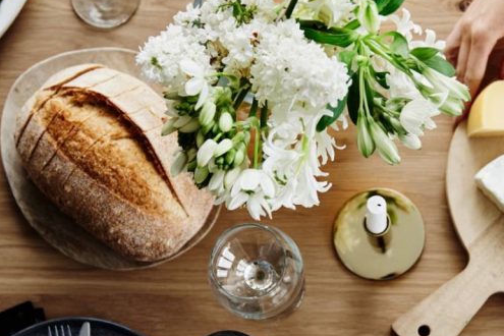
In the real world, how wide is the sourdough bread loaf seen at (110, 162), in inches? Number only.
5.7
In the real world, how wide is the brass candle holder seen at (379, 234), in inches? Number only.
4.0
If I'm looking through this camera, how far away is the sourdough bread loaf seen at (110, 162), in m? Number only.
0.919
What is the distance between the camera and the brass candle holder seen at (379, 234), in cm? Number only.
97.3
